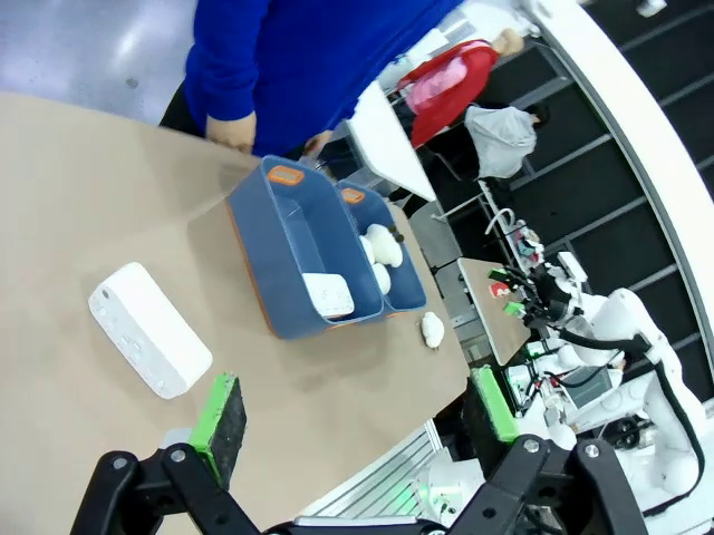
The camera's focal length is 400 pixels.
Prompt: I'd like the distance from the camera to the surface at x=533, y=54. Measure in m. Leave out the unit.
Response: 4.245

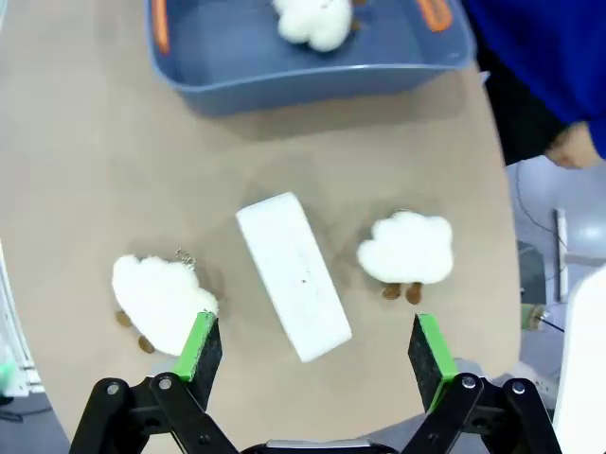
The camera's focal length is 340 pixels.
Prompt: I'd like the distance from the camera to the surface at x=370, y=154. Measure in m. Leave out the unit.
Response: 0.341

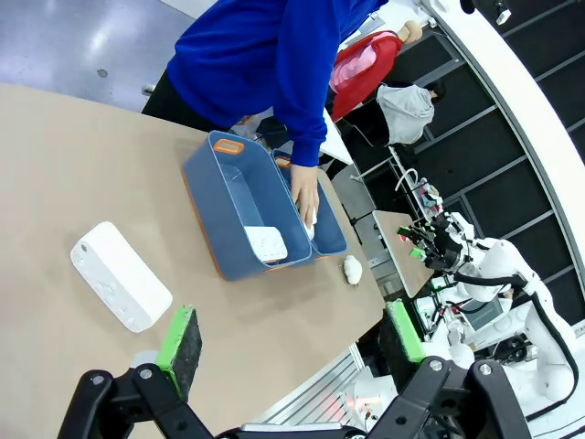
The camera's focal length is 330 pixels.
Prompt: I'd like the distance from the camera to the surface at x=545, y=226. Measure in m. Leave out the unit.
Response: 3.677

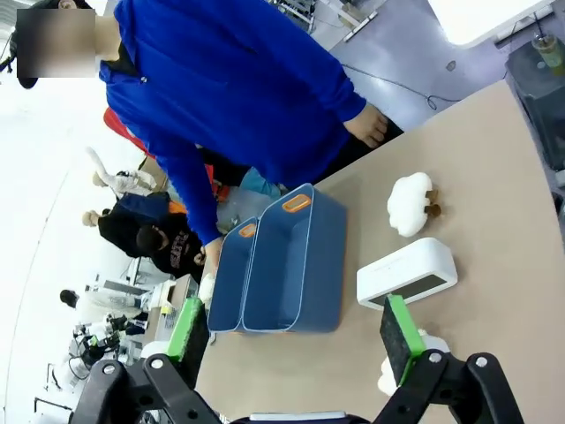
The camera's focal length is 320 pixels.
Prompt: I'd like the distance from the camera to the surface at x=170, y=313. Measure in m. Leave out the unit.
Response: 1.899

